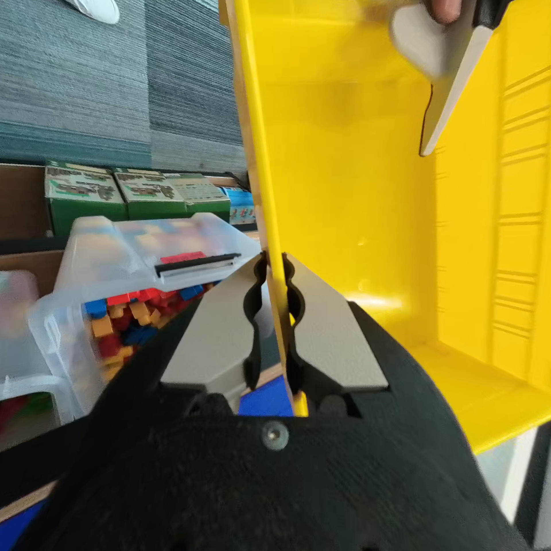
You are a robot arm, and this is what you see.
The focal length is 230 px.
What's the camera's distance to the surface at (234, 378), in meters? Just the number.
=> 0.068
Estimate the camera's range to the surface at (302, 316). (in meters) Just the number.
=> 0.087
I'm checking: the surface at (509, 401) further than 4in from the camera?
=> yes
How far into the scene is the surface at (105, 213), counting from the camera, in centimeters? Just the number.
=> 73.5
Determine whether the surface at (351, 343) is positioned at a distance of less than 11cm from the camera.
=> yes
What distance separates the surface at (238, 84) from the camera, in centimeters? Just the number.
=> 11.7
